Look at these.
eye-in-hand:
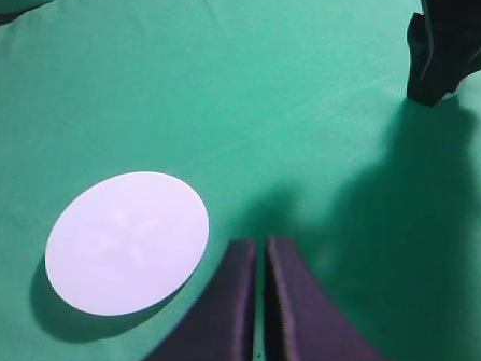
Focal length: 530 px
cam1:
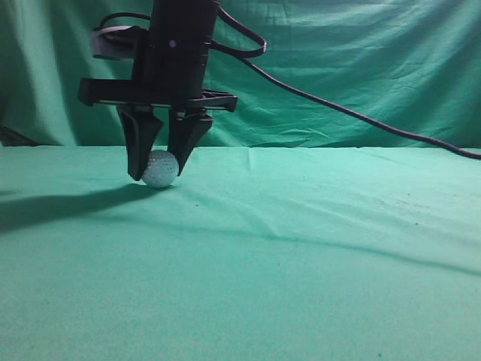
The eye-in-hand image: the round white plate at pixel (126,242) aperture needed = 11.8 cm
